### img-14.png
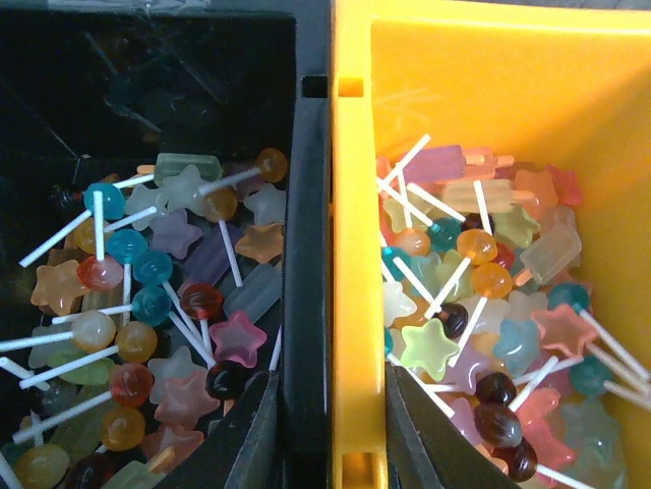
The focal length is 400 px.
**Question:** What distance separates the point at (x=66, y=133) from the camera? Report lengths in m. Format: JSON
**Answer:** {"result_m": 0.161}

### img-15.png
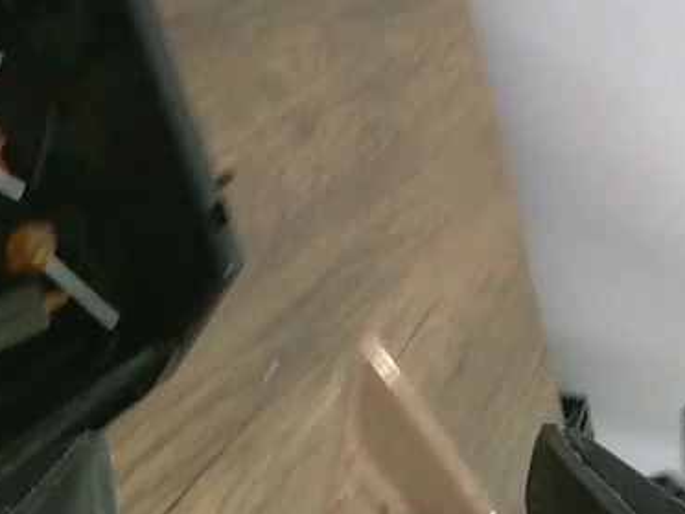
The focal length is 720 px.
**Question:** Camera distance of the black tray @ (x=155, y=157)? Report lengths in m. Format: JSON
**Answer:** {"result_m": 0.196}

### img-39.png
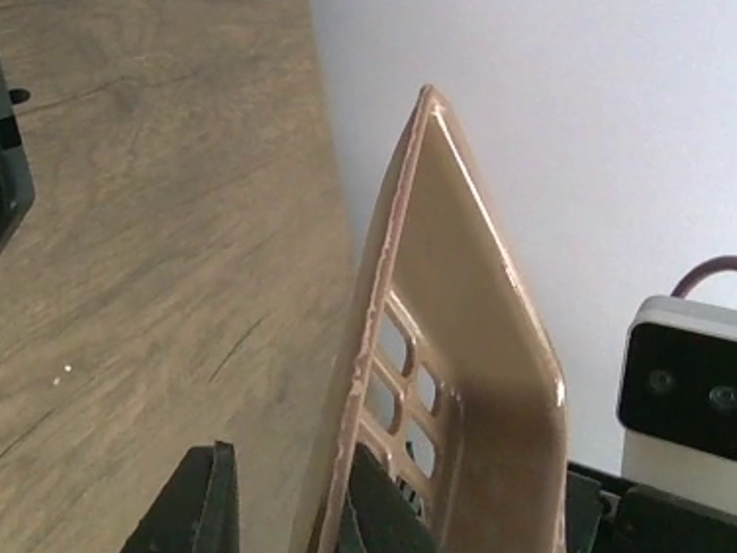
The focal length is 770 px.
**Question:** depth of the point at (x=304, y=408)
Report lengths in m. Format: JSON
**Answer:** {"result_m": 0.523}

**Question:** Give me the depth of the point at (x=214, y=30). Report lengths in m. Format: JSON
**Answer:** {"result_m": 0.410}

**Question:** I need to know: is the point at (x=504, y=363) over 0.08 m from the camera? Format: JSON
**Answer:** {"result": true}

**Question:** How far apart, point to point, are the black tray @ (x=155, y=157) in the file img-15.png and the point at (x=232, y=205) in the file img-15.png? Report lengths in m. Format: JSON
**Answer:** {"result_m": 0.122}

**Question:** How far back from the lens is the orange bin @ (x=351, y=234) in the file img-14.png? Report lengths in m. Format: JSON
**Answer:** {"result_m": 0.088}

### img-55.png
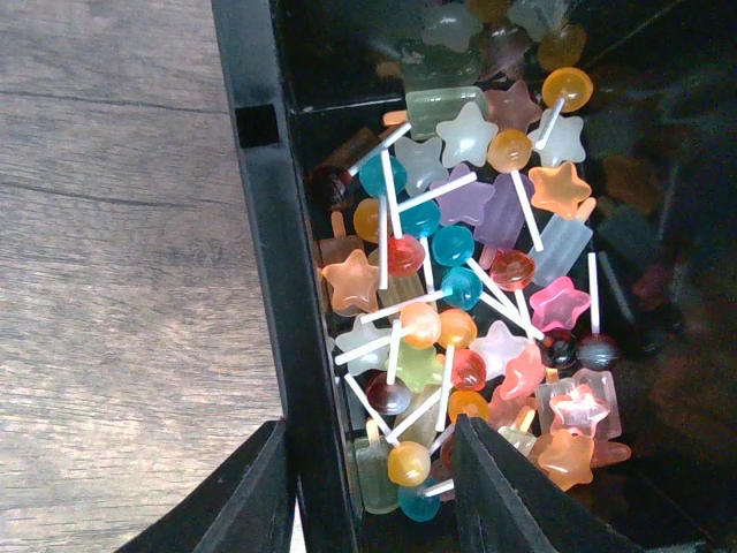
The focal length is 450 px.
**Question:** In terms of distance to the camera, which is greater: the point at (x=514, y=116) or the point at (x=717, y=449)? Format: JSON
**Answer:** {"result": "point at (x=514, y=116)"}

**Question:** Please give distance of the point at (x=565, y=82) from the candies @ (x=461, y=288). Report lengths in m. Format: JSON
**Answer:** {"result_m": 0.077}

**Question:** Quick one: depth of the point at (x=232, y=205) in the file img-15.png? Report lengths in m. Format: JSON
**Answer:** {"result_m": 0.318}

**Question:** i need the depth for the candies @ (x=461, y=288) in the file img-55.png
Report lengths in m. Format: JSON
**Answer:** {"result_m": 0.151}

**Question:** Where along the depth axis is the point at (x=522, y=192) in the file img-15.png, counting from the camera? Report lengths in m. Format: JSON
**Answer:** {"result_m": 0.655}

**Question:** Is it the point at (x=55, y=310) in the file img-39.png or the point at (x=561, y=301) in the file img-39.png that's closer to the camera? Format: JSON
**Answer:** {"result": "point at (x=55, y=310) in the file img-39.png"}

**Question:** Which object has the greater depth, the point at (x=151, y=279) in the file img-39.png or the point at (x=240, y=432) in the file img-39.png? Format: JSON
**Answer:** {"result": "point at (x=240, y=432) in the file img-39.png"}

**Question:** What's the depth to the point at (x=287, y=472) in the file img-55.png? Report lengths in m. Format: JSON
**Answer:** {"result_m": 0.084}

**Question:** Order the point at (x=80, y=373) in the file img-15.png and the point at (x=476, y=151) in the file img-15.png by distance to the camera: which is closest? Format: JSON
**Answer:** {"result": "point at (x=80, y=373) in the file img-15.png"}

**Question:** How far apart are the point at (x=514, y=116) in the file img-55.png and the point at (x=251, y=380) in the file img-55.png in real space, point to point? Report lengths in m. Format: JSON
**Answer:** {"result_m": 0.129}

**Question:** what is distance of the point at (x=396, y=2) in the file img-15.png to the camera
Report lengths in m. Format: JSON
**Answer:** {"result_m": 0.450}

